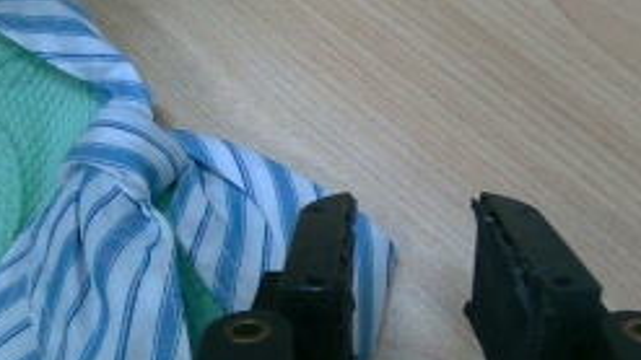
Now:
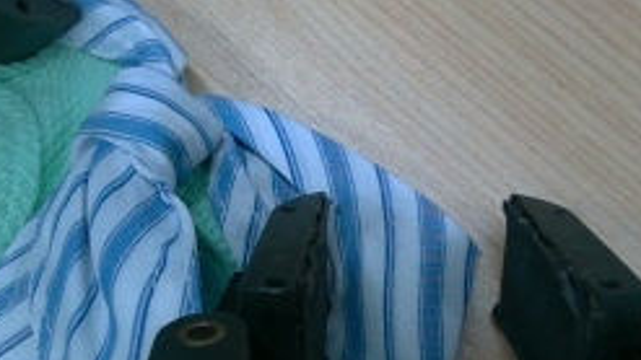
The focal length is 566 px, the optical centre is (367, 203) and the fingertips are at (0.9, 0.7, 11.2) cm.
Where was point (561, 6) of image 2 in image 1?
[461, 55]
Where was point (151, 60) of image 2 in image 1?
[130, 100]
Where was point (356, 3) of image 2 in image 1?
[294, 56]
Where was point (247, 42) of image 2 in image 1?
[204, 90]
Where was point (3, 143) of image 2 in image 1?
out of view
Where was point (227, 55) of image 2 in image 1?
[187, 100]
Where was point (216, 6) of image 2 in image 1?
[180, 62]
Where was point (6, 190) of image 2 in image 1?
out of view
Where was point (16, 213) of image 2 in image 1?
[5, 228]
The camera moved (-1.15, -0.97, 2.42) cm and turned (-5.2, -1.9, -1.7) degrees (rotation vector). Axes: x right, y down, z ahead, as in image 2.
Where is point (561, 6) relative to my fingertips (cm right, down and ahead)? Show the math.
Match in image 1: (461, 55)
Lens distortion: small
With the camera's turn undone = (461, 55) rotated by (5.2, 1.9, 1.7) degrees = (489, 1)
Disparity in x = 489 - 561 = -72 px
Pixels from centre = 489 - 367 = 122 px
Depth = (focal length * move right - pixels from centre * move ahead) / disparity = (566 * (-1.15) - 122 * 2.42) / (-72) = (-650.9 - 295.24) / (-72) = -946.14 / (-72) = 13.1 cm
Right of the camera = (x - centre x) * depth / focal length = (561 - 367) * 13.1 / 566 = 4.5 cm
Down from the camera = (y - centre y) * depth / focal length = (6 - 203) * 13.1 / 566 = -4.6 cm
From the fingertips = (right, down, depth) - fingertips = (4.5, -4.6, 13.1) - (0.9, 0.7, 11.2) = (3.6, -5.3, 1.9) cm
Is that point where the fingertips would close? no
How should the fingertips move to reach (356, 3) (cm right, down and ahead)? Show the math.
Match in image 1: (294, 56)
Lens distortion: small
With the camera's turn undone = (294, 56) rotated by (5.2, 1.9, 1.7) degrees = (316, -2)
Disparity in x = 316 - 356 = -40 px
Pixels from centre = 316 - 367 = -51 px
Depth = (focal length * move right - pixels from centre * move ahead) / disparity = (566 * (-1.15) - (-51) * 2.42) / (-40) = (-650.9 - (-123.42)) / (-40) = -527.48 / (-40) = 13.2 cm
Right of the camera = (x - centre x) * depth / focal length = (356 - 367) * 13.2 / 566 = -0.3 cm
Down from the camera = (y - centre y) * depth / focal length = (3 - 203) * 13.2 / 566 = -4.7 cm
From the fingertips = (right, down, depth) - fingertips = (-0.3, -4.7, 13.2) - (0.9, 0.7, 11.2) = (-1.2, -5.4, 2.0) cm
Is that point where the fingertips would close? no
